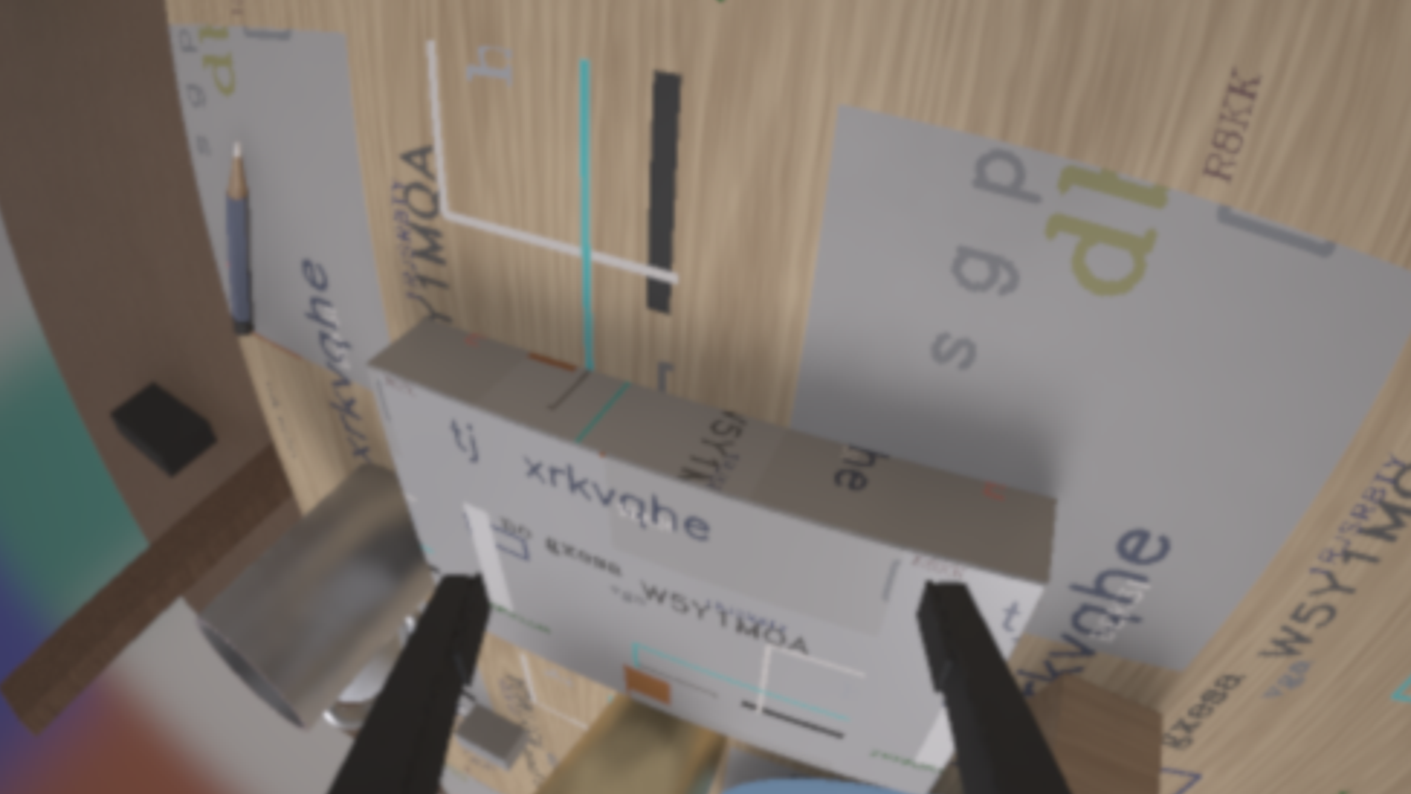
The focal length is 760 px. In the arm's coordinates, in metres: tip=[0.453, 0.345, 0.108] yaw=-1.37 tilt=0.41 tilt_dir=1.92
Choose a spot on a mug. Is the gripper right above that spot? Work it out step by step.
Mug: pixel (323, 601)
Where the gripper would land: (829, 368)
Offset right in the picture ≈ -0.168 m
Offset up in the picture ≈ -0.123 m
Picture right, in the arm's axes = (cos(yaw), sin(yaw)) = (cos(-1.37), sin(-1.37)) = (0.199, -0.980)
Picture up, in the arm's axes = (-sin(yaw), cos(yaw)) = (0.980, 0.199)
Move = offset right × picture right + offset up × picture up = -0.168 × (0.199, -0.980) + (-0.123) × (0.980, 0.199) = (-0.154, 0.140) m
Goal = tip + move = (0.453, 0.345) + (-0.154, 0.140) = (0.299, 0.485) m
Length of the move = √((-0.154)² + 0.140²) = 0.208 m
Lined up (within 0.02 m)? 0.208 ≥ 0.02, so no
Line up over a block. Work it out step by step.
Block: pixel (1105, 754)
Where the gripper would land: (829, 368)
Offset right in the picture ≈ 0.114 m
Offset up in the picture ≈ -0.103 m
Picture right, in the arm's axes = (cos(yaw), sin(yaw)) = (cos(-1.37), sin(-1.37)) = (0.199, -0.980)
Picture up, in the arm's axes = (-sin(yaw), cos(yaw)) = (0.980, 0.199)
Move = offset right × picture right + offset up × picture up = 0.114 × (0.199, -0.980) + (-0.103) × (0.980, 0.199) = (-0.078, -0.132) m
Goal = tip + move = (0.453, 0.345) + (-0.078, -0.132) = (0.375, 0.213) m
Length of the move = √((-0.078)² + (-0.132)²) = 0.153 m
Already lined up (within 0.02 m)? 0.153 ≥ 0.02, so no
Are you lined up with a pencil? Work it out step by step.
Pencil: pixel (239, 247)
Where the gripper would land: (829, 368)
Offset right in the picture ≈ -0.242 m
Offset up in the picture ≈ -0.012 m, ignoring height (the point only appears above the landing spot because of the viewpoint)
Picture right, in the arm's axes = (cos(yaw), sin(yaw)) = (cos(-1.37), sin(-1.37)) = (0.199, -0.980)
Picture up, in the arm's axes = (-sin(yaw), cos(yaw)) = (0.980, 0.199)
Move = offset right × picture right + offset up × picture up = -0.242 × (0.199, -0.980) + (-0.012) × (0.980, 0.199) = (-0.060, 0.235) m
Goal = tip + move = (0.453, 0.345) + (-0.060, 0.235) = (0.393, 0.580) m
Length of the move = √((-0.060)² + 0.235²) = 0.243 m
Lined up (within 0.02 m)? 0.243 ≥ 0.02, so no
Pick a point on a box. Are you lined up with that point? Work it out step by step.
Box: pixel (705, 549)
Where the gripper would land: (829, 368)
Offset right in the picture ≈ -0.020 m
Offset up in the picture ≈ -0.046 m
Picture right, in the arm's axes = (cos(yaw), sin(yaw)) = (cos(-1.37), sin(-1.37)) = (0.199, -0.980)
Picture up, in the arm's axes = (-sin(yaw), cos(yaw)) = (0.980, 0.199)
Move = offset right × picture right + offset up × picture up = -0.020 × (0.199, -0.980) + (-0.046) × (0.980, 0.199) = (-0.049, 0.010) m
Goal = tip + move = (0.453, 0.345) + (-0.049, 0.010) = (0.404, 0.355) m
Length of the move = √((-0.049)² + 0.010²) = 0.050 m
Lined up (within 0.02 m)? 0.050 ≥ 0.02, so no
